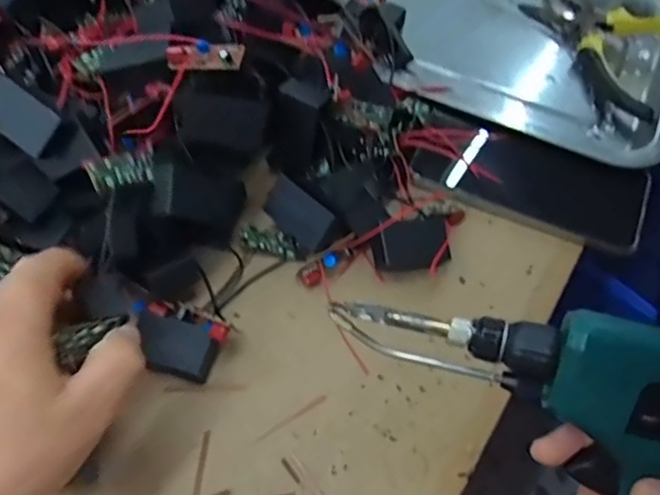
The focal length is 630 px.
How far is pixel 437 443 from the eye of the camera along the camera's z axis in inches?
14.01

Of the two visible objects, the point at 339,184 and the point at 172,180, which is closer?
the point at 172,180

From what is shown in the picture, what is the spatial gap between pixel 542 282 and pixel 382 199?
0.12 m

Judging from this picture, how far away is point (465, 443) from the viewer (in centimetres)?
35.5

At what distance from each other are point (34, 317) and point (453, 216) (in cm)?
27.9

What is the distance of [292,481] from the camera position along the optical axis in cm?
34.2

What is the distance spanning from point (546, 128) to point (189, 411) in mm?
337

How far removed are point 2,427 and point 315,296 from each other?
214 millimetres

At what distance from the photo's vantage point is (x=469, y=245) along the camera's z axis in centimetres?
43.1

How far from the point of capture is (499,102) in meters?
0.51

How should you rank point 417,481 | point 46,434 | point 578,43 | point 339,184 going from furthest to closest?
point 578,43 > point 339,184 > point 417,481 > point 46,434

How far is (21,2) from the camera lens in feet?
1.39

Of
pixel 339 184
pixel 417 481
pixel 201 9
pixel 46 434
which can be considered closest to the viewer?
pixel 46 434

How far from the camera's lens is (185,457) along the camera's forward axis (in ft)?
1.13

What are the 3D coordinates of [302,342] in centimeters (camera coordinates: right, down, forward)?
(-1.7, 6.0, 38.9)

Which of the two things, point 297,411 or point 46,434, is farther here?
point 297,411

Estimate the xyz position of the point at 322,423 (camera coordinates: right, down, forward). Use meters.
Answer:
(-0.004, 0.103, 0.361)

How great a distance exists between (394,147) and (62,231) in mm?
220

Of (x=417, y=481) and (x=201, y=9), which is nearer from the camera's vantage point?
(x=417, y=481)

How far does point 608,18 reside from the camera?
21.25 inches

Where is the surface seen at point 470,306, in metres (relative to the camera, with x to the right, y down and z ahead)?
(0.092, 0.039, 0.412)

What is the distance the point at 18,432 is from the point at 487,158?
35.1cm

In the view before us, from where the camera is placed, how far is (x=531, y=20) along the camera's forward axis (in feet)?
1.83
